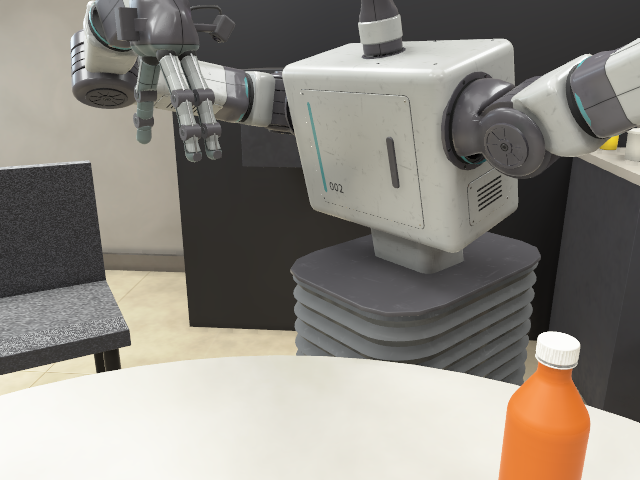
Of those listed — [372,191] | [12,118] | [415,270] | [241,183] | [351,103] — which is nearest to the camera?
[351,103]

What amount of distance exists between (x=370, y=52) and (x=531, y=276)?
1.715 feet

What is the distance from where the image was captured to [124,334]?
4.987 ft

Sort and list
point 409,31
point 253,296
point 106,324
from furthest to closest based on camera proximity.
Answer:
point 253,296, point 409,31, point 106,324

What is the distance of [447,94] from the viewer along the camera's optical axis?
0.713 m

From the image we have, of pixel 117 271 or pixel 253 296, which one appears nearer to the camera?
pixel 253 296

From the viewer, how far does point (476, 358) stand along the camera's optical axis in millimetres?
969

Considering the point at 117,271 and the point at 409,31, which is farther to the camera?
the point at 117,271

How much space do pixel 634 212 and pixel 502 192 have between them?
1.071m

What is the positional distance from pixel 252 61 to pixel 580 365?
171.8 centimetres

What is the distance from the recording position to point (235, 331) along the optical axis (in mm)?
2540

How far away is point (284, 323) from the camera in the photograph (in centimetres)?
253.6

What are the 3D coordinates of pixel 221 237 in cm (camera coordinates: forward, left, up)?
(243.2, 43.4, 1.1)

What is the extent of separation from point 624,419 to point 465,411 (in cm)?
19.9

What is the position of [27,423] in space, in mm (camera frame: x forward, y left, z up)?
(697, 369, -232)

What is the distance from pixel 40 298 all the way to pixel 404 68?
4.756 ft

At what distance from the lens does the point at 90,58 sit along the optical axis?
78.6 cm

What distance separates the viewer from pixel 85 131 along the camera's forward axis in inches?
121.03

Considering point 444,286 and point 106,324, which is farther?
point 106,324

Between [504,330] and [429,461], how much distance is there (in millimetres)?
438

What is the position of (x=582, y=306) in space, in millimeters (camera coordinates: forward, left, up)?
(2062, -981, -249)

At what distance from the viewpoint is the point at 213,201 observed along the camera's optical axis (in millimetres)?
2384

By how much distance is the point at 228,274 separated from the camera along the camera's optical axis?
2484mm
